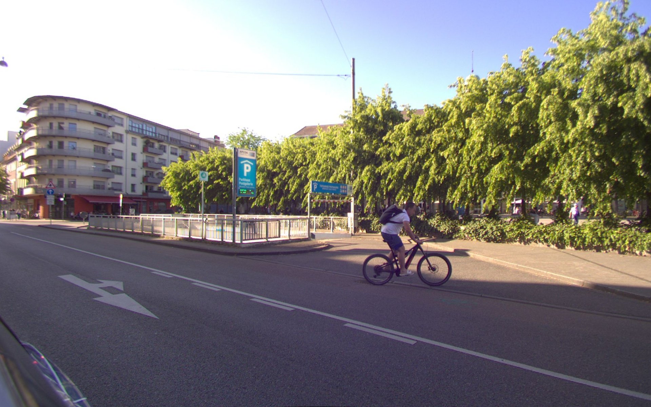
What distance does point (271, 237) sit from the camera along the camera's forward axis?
14.6 m

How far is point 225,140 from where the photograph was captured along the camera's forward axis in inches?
2110

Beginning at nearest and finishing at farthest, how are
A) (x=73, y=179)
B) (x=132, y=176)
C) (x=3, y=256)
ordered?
(x=3, y=256)
(x=73, y=179)
(x=132, y=176)

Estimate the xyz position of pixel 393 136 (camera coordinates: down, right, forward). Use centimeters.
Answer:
(-332, 375, 1745)

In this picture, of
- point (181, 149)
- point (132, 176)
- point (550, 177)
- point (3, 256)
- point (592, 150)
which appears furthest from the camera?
point (181, 149)

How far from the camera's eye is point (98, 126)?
55.3m

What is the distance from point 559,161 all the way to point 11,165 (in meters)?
94.8

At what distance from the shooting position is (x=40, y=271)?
8210 millimetres

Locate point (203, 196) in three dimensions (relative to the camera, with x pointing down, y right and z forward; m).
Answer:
(-0.61, -11.59, 33.59)

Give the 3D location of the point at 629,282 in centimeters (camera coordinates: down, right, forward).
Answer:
(161, 639, 700)

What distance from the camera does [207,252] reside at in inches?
511

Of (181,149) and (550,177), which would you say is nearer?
(550,177)

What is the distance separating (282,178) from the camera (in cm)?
2813

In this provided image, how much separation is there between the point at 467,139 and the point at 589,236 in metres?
5.71

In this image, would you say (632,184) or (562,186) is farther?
(562,186)

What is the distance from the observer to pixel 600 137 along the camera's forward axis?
34.1ft

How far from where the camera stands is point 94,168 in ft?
154

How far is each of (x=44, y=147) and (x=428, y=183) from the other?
196 feet

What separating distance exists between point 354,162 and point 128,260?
42.1 ft

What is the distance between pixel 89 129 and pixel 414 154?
185 feet

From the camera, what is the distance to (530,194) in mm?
15234

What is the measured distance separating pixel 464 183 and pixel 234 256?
32.6ft
